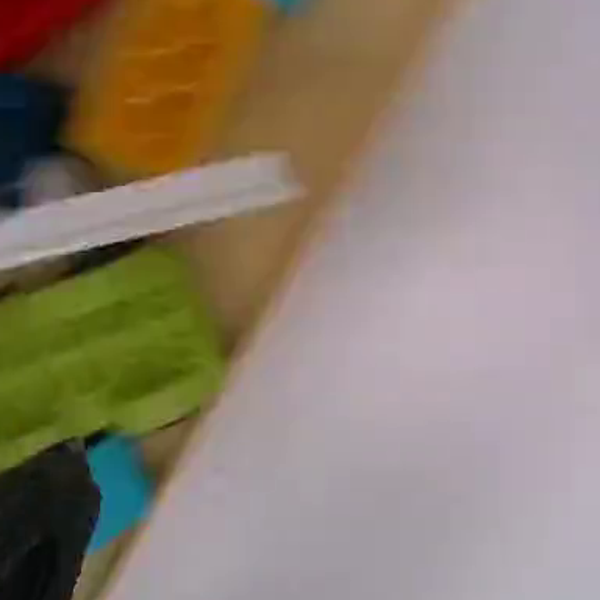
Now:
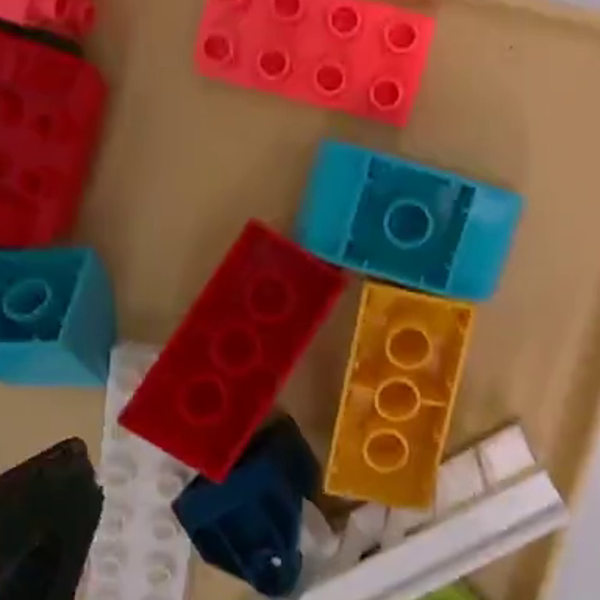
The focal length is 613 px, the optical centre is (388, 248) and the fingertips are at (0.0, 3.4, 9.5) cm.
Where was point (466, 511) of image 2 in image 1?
[193, 170]
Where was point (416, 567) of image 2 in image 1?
[139, 209]
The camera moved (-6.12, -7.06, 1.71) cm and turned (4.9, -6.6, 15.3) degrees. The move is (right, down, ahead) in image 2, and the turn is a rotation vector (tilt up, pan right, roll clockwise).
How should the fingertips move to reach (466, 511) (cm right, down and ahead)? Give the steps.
Same point in image 1: (193, 170)
Lens distortion: small
Corrected for the turn = (193, 170) rotated by (-4.9, 6.6, -15.3) degrees = (262, 267)
Disparity in y = 267 - 511 = -244 px
Pixels from centre = 267 - 248 = 19 px
Depth = (focal length * move down - pixels from centre * move ahead) / disparity = (613 * (-7.06) - 19 * 1.71) / (-244) = (-4327.78 - 32.49) / (-244) = -4360.27 / (-244) = 17.9 cm
Right of the camera = (x - centre x) * depth / focal length = (466 - 388) * 17.9 / 613 = 2.3 cm
Down from the camera = (y - centre y) * depth / focal length = (511 - 248) * 17.9 / 613 = 7.7 cm
Offset = (right, down, depth) - fingertips = (2.3, 7.7, 17.9) - (0.0, 3.4, 9.5) = (2.3, 4.3, 8.4) cm
Is that point where the fingertips would close? no
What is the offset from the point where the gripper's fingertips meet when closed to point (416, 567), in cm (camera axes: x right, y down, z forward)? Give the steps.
Same point in image 1: (139, 209)
Lens distortion: small
Corrected for the turn = (139, 209) rotated by (-4.9, 6.6, -15.3) degrees = (222, 317)
Disparity in y = 317 - 567 = -250 px
Pixels from centre = 317 - 248 = 69 px
Depth = (focal length * move down - pixels from centre * move ahead) / disparity = (613 * (-7.06) - 69 * 1.71) / (-250) = (-4327.78 - 117.99) / (-250) = -4445.77 / (-250) = 17.8 cm
Right of the camera = (x - centre x) * depth / focal length = (416 - 388) * 17.8 / 613 = 0.8 cm
Down from the camera = (y - centre y) * depth / focal length = (567 - 248) * 17.8 / 613 = 9.3 cm
Offset = (right, down, depth) - fingertips = (0.8, 9.3, 17.8) - (0.0, 3.4, 9.5) = (0.8, 5.9, 8.3) cm
Is that point where the fingertips would close? no
